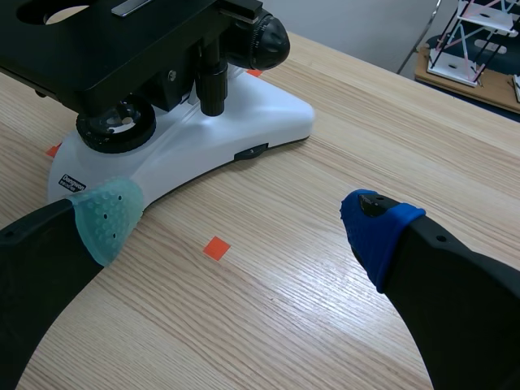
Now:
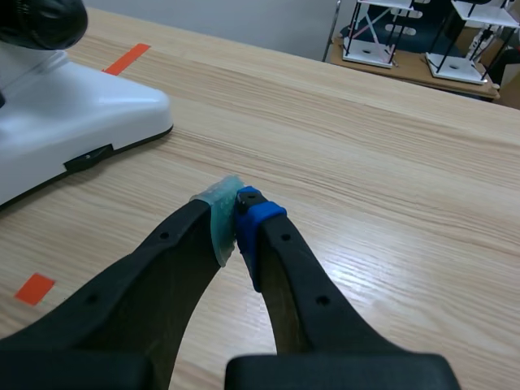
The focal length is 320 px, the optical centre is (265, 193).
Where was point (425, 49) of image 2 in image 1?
[513, 71]
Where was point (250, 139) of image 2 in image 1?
[371, 153]
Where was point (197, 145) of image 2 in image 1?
[328, 152]
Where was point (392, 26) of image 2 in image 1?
[484, 43]
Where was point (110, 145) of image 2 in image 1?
[267, 143]
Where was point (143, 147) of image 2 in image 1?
[285, 147]
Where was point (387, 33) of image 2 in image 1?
[477, 50]
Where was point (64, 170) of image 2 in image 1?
[232, 159]
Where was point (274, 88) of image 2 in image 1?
[390, 109]
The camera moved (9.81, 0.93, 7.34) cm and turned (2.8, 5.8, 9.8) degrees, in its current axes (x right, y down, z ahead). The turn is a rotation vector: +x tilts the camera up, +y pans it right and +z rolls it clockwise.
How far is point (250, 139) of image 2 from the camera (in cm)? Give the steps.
In image 1: (371, 153)
Lens distortion: small
Corrected for the turn = (371, 153) rotated by (-2.8, -5.8, -9.8) degrees = (329, 155)
Disparity in x = 329 - 250 = 79 px
Pixels from centre = 329 - 265 = 64 px
Depth = (focal length * move right - pixels from centre * move ahead) / disparity = (320 * 9.81 - 64 * 7.34) / 79 = (3139.2 - 469.76) / 79 = 2669.44 / 79 = 33.8 cm
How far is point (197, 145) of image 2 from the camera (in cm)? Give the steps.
In image 1: (328, 152)
Lens distortion: small
Corrected for the turn = (328, 152) rotated by (-2.8, -5.8, -9.8) degrees = (288, 161)
Disparity in x = 288 - 197 = 91 px
Pixels from centre = 288 - 265 = 23 px
Depth = (focal length * move right - pixels from centre * move ahead) / disparity = (320 * 9.81 - 23 * 7.34) / 91 = (3139.2 - 168.82) / 91 = 2970.38 / 91 = 32.6 cm
